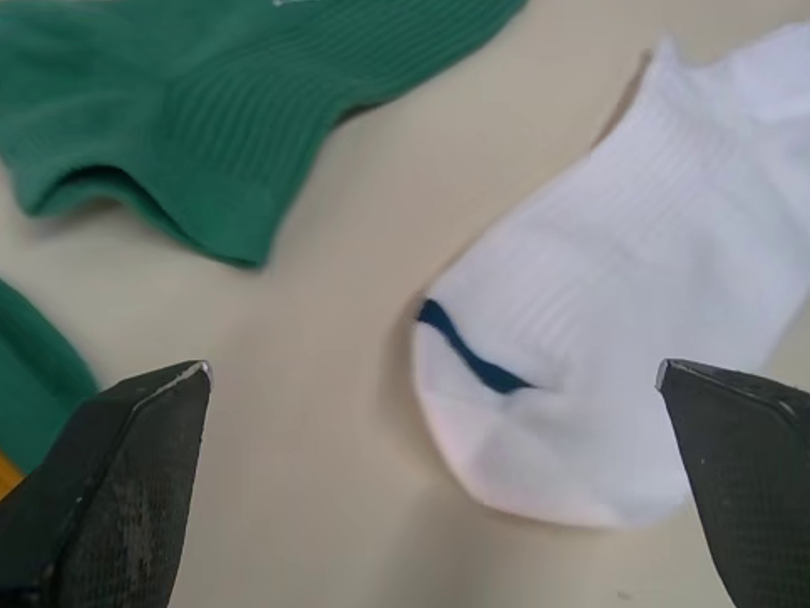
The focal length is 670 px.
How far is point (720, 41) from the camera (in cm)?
26.4
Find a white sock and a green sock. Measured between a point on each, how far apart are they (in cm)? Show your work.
White sock: at (683, 242), depth: about 20.0 cm
Green sock: at (184, 99), depth: about 17.4 cm
Difference in the image plane: about 14.7 cm
Depth difference = 20.0 - 17.4 = 2.6 cm
Total distance = sqrt(difference in the image plane^2 + depth difference^2) = sqrt(14.7^2 + 2.6^2) = 14.9 cm
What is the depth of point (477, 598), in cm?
13.4
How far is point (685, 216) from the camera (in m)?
0.206
